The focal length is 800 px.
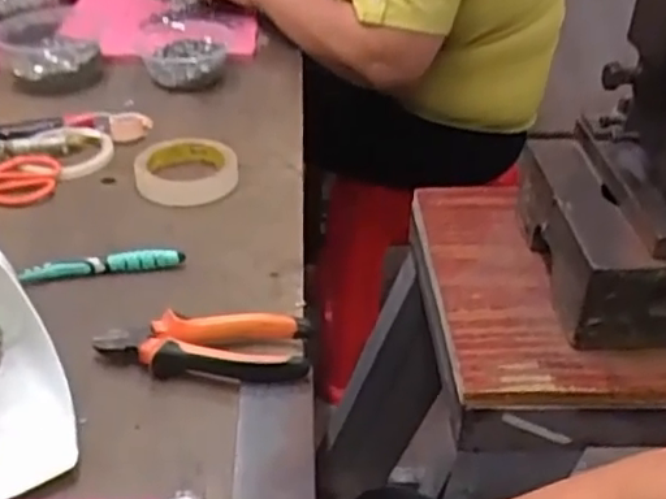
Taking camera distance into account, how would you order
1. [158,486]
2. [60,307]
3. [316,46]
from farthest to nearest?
1. [316,46]
2. [60,307]
3. [158,486]

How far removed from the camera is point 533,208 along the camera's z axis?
730mm

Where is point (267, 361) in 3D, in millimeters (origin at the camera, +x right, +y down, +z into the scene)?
(-45, 76, 534)

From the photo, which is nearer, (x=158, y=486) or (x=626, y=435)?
(x=158, y=486)

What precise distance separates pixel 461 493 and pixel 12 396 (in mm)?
360

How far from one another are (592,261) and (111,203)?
1.400 ft

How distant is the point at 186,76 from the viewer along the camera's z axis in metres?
0.954

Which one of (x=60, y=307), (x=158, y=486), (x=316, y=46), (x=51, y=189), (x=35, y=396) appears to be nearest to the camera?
(x=158, y=486)

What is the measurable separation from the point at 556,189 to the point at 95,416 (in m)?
0.415

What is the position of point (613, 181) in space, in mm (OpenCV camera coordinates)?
(237, -57, 697)

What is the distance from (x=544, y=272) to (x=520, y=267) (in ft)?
0.068

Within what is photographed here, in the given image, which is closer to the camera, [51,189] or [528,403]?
[528,403]

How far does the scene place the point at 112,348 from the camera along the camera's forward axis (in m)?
0.554

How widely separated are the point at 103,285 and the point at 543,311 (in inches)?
14.28

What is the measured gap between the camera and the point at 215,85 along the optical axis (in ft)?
3.155

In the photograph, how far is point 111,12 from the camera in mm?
1121

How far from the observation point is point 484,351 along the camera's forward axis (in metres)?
0.635

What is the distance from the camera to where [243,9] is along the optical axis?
1.122 m

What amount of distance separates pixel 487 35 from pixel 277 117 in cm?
37.5

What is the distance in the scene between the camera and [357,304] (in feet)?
4.966

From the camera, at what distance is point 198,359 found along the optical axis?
54.1cm

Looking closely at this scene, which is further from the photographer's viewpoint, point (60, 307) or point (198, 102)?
point (198, 102)

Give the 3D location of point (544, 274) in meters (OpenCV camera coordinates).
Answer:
(0.186, 0.023, 0.718)
